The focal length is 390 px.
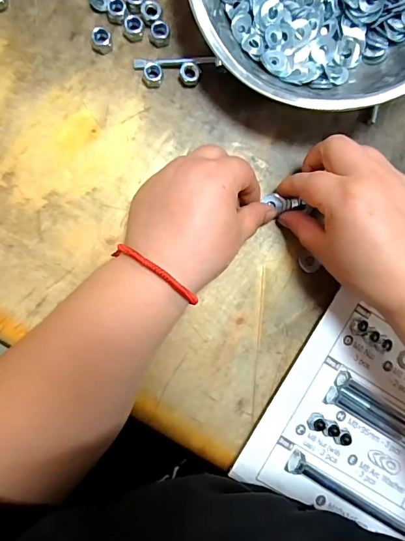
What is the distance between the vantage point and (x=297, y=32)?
0.322 m

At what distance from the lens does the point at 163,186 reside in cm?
25.5

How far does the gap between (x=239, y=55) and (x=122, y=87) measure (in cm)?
9.7

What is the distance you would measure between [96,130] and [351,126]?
0.705ft

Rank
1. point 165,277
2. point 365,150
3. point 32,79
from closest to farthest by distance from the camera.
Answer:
point 165,277
point 365,150
point 32,79

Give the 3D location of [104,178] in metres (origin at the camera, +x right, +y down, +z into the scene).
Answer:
(-0.078, -0.073, 0.313)

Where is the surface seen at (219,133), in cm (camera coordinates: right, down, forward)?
(1.4, -11.3, 32.4)

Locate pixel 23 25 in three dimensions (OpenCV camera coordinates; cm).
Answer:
(-14.1, -19.3, 30.9)

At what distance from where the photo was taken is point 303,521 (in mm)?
211

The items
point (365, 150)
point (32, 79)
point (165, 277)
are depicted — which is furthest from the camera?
point (32, 79)

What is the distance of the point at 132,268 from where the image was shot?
24.9cm

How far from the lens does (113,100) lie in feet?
1.030

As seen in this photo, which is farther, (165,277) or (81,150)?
(81,150)

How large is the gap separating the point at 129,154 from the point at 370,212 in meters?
0.187

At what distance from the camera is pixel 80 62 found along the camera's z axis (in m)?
0.311

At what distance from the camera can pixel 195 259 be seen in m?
0.245

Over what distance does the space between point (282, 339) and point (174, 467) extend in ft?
0.455

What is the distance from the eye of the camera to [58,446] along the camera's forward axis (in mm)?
230

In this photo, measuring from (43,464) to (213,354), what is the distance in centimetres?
14.4

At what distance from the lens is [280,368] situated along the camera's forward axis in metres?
0.326

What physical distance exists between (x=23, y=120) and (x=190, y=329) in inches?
8.28

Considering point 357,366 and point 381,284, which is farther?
point 357,366
